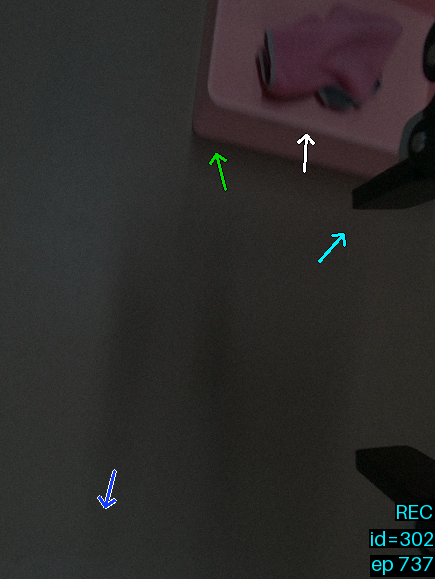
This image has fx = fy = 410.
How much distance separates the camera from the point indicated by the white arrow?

The depth is 395 mm.

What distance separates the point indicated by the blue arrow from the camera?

Somewhere near 423 mm.

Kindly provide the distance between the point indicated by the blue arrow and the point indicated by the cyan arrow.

Around 412 mm.

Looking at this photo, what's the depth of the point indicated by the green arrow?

Maybe 453 mm.

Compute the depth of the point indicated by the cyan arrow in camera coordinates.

It's roughly 498 mm from the lens.

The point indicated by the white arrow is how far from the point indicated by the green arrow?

Looks like 105 mm.

